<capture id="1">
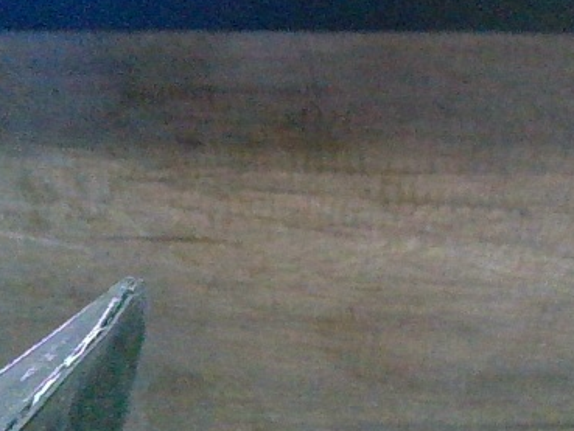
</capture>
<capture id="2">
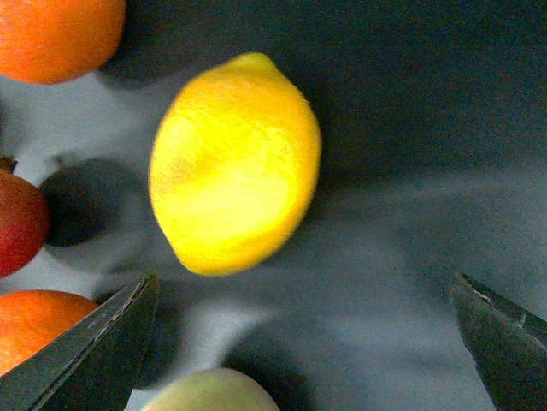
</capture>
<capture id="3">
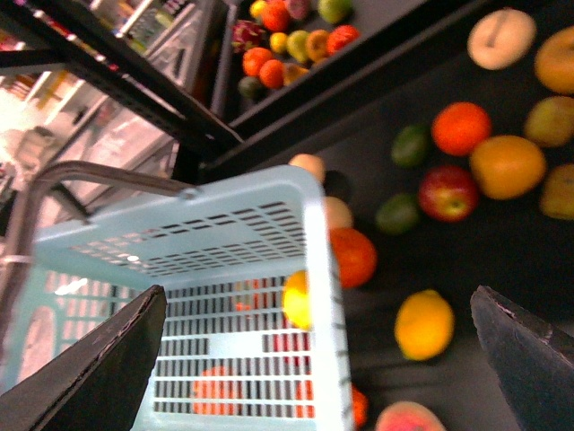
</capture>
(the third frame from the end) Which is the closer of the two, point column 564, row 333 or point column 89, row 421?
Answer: point column 89, row 421
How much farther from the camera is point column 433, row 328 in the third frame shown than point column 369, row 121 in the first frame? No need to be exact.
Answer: 23 cm
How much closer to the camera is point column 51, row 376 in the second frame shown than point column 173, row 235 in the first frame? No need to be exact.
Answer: 19 cm
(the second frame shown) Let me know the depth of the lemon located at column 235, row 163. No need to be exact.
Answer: 11 cm
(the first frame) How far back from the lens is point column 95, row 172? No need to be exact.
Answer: 24 cm
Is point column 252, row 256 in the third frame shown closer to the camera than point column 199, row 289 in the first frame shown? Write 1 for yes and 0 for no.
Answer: 0
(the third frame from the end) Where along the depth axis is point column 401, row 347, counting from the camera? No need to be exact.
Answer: 27 cm
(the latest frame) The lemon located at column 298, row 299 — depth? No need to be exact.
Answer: 45 cm
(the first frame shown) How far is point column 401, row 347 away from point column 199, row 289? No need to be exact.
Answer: 9 cm
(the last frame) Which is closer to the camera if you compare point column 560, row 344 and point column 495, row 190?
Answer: point column 560, row 344
